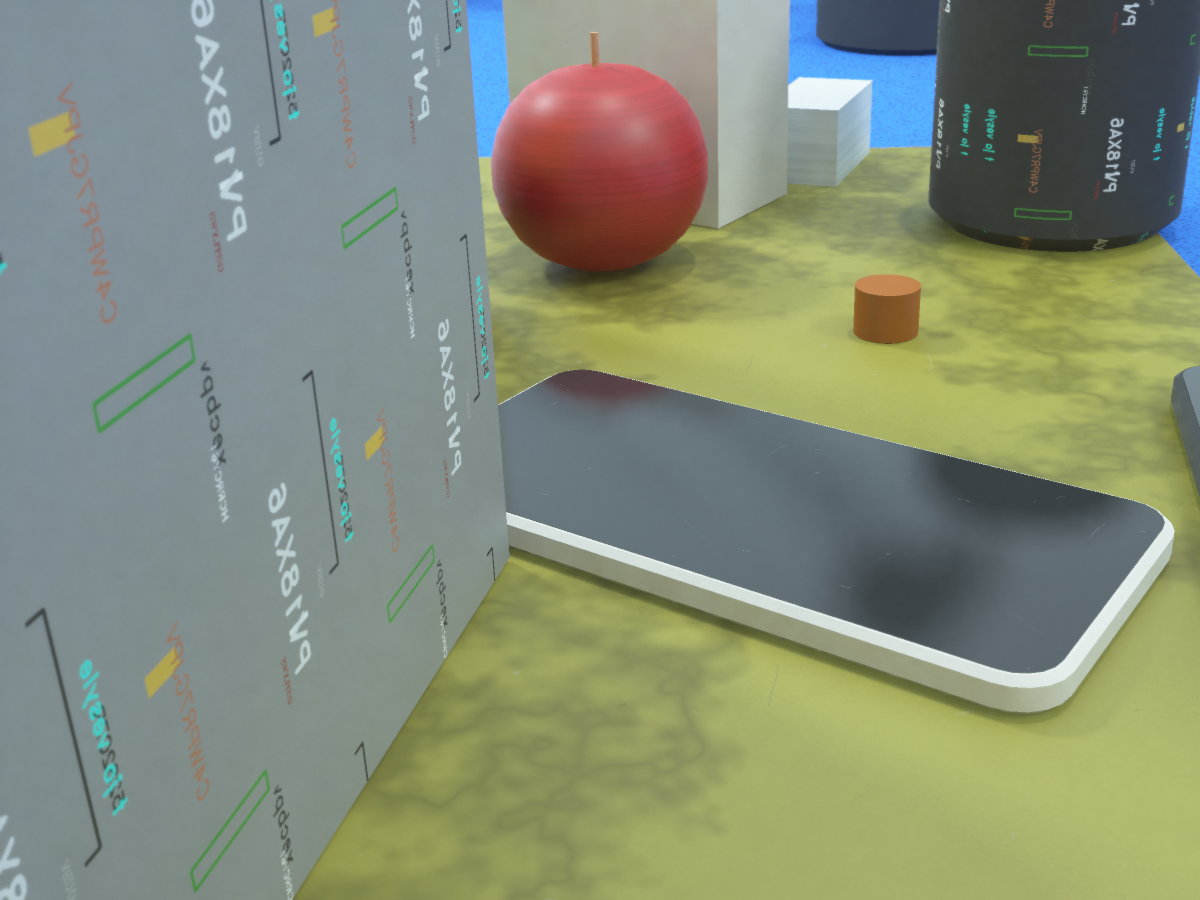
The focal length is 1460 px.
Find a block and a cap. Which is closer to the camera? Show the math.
Block: pixel (827, 129), depth ~ 54.2 cm
Cap: pixel (886, 308), depth ~ 40.1 cm
Compare the depths: 40.1 < 54.2
Closer: cap
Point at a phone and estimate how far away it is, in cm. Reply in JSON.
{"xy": [829, 536], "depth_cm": 29.2}
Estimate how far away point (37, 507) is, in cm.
15.0
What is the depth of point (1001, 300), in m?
0.433
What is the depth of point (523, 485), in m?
0.318
